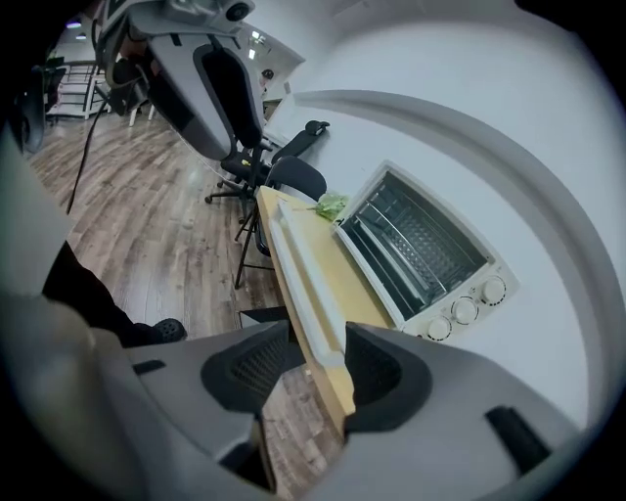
### hey which is further back, pixel x=424, y=234 or pixel x=302, y=142
Looks like pixel x=302, y=142.

### What's the depth to the oven at x=421, y=255?
Roughly 481 millimeters.

### Need to know the nearer one: pixel x=386, y=204 or pixel x=300, y=340.
Pixel x=300, y=340 is in front.

